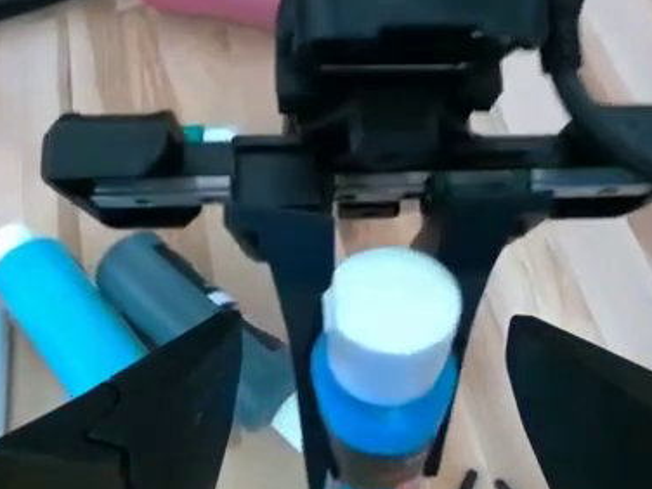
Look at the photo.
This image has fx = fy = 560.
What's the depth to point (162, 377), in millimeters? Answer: Approx. 75 millimeters.
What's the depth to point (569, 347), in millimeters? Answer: Approx. 88 millimeters.
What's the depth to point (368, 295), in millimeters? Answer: Approx. 112 millimeters.
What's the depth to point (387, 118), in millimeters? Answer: Approx. 142 millimeters.
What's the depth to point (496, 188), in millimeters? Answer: Approx. 144 millimeters.
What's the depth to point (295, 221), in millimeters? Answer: Approx. 141 millimeters.
